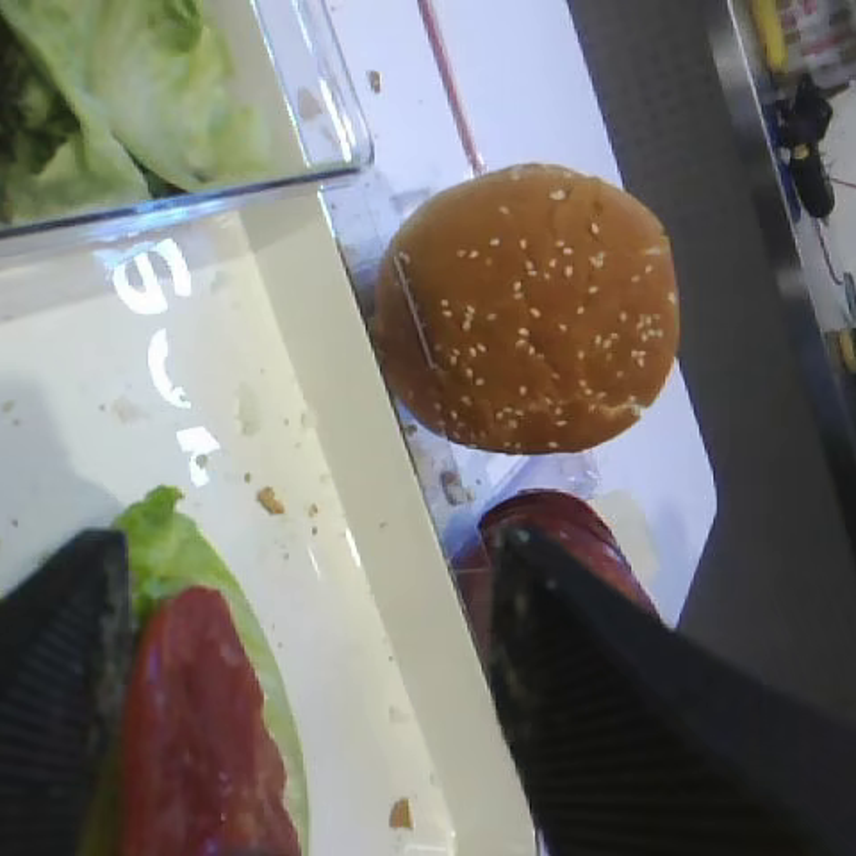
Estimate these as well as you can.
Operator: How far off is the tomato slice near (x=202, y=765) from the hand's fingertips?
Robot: 2.0 inches
